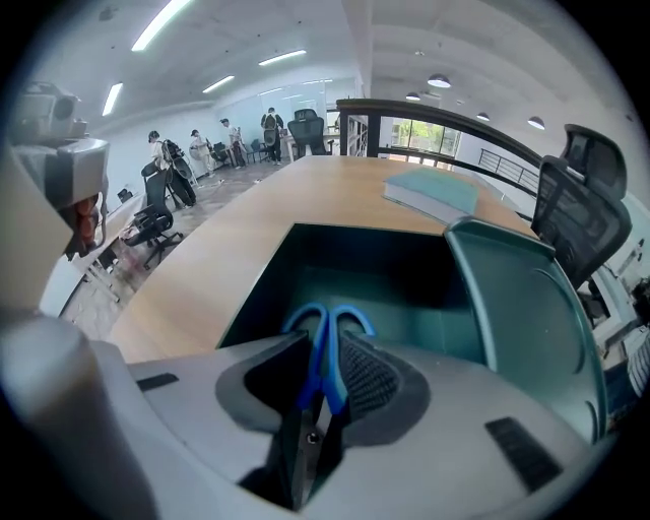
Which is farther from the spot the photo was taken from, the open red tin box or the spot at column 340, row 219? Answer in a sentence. No open red tin box in view, so I can't say.
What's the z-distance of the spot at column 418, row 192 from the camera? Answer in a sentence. From where the picture was taken, the spot at column 418, row 192 is about 22.6 cm away.
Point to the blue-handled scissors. column 303, row 312
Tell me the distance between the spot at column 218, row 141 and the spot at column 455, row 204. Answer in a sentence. The spot at column 455, row 204 lies at a distance from the spot at column 218, row 141 of about 709.2 cm.
